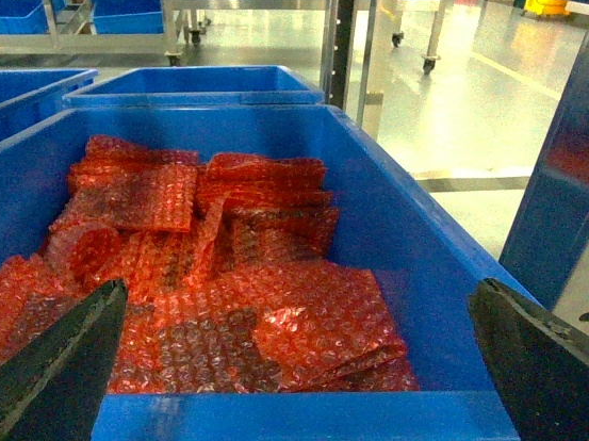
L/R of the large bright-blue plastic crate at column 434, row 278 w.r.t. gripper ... right
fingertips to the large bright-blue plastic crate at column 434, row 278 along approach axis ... 0.102 meters
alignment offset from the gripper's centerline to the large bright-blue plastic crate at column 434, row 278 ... right 0.086 meters, down 0.085 meters
